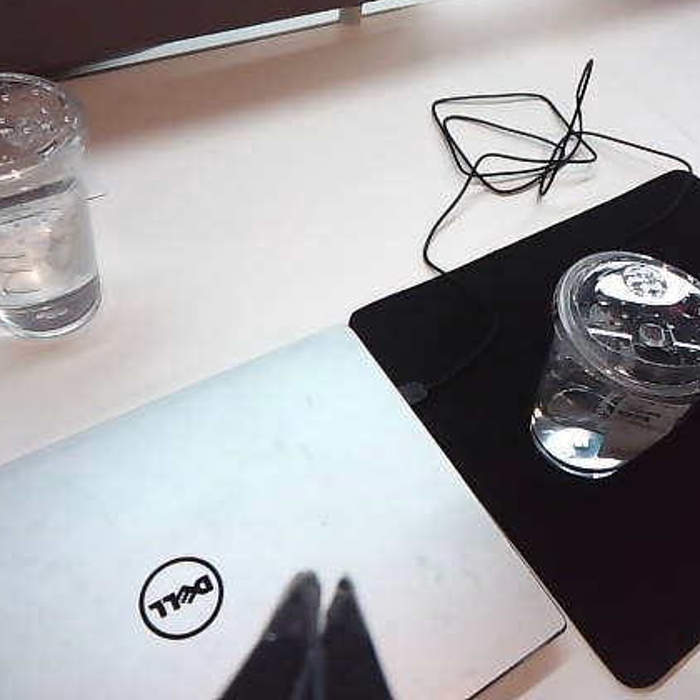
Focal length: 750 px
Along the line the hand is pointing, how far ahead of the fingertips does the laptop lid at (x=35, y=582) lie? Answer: 19.7 cm.
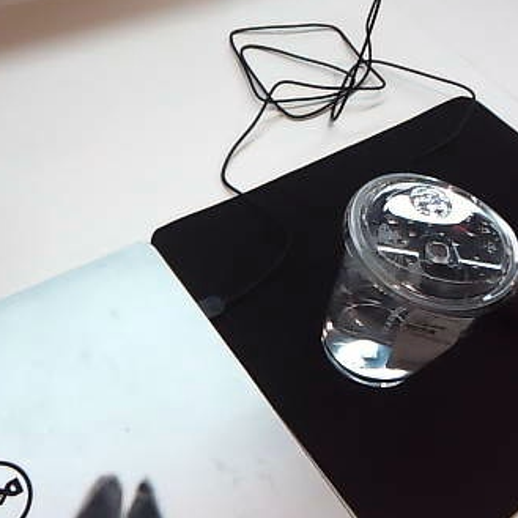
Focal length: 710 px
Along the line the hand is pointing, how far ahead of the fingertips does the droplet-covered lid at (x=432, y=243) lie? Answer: 27.3 cm.
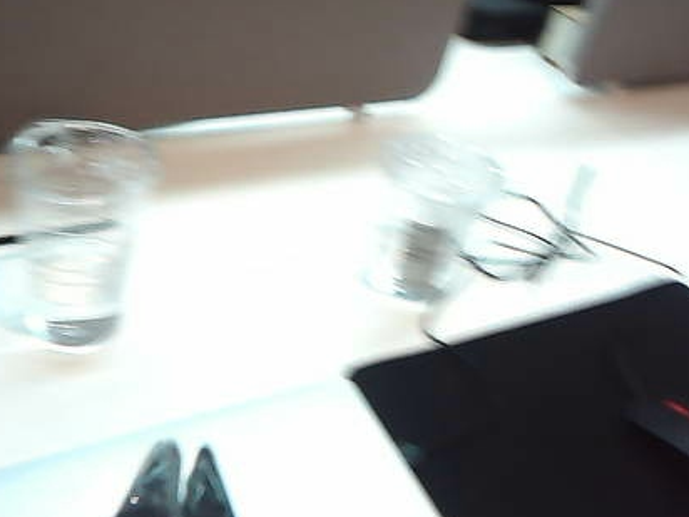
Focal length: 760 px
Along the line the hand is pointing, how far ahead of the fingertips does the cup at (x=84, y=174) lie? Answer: 34.6 cm.
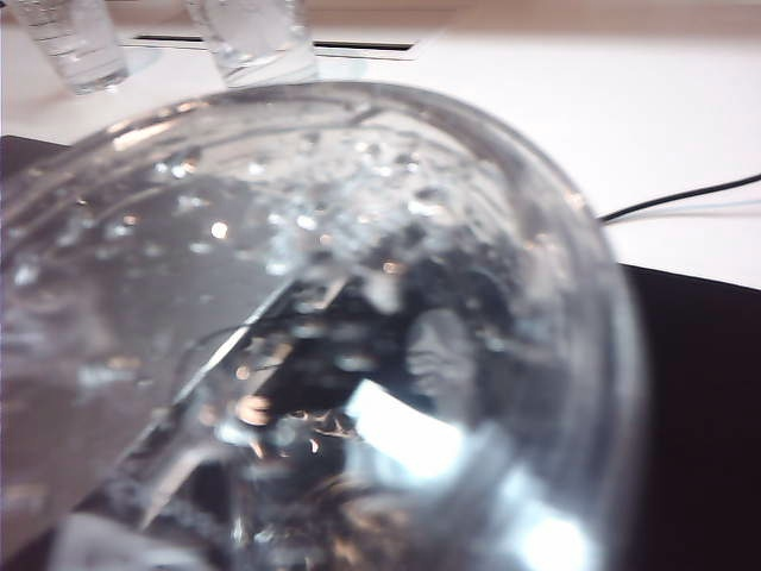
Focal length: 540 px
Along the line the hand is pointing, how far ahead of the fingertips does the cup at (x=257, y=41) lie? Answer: 31.6 cm.
